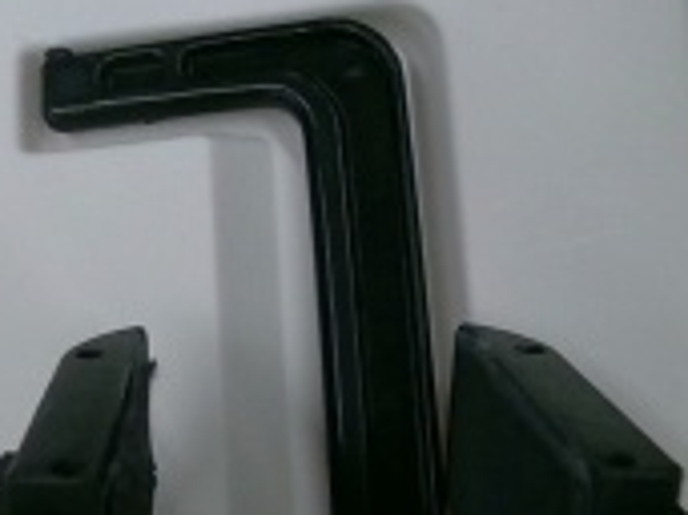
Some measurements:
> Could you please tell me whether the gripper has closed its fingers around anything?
No, its fingers are open, with a bent black piece between them.
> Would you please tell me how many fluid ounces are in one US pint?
16 US fluid ounces
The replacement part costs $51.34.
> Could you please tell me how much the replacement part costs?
The replacement part costs $51.34.
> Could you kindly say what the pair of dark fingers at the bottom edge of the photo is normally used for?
They are normally used for gripping and picking up objects.
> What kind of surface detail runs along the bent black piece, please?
Long raised ridges
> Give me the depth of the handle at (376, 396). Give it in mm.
97
